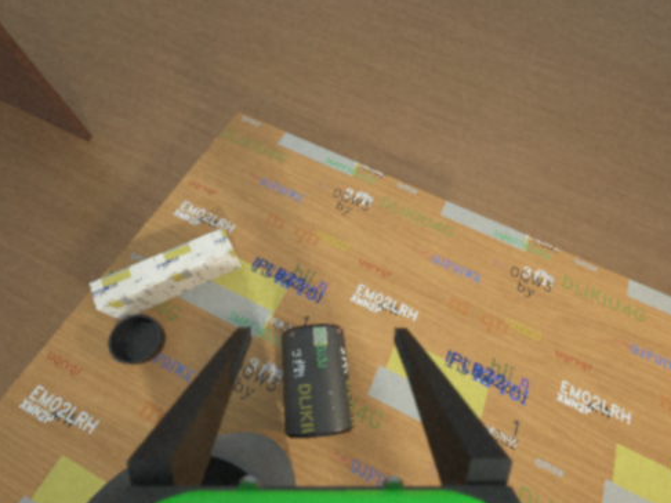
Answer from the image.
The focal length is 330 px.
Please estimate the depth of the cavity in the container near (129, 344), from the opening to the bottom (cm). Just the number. 2
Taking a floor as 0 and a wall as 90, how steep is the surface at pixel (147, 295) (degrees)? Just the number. 89
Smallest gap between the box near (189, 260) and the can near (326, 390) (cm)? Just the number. 12
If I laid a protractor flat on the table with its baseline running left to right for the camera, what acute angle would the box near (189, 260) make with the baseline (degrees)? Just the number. 29
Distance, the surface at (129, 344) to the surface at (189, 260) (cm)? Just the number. 13
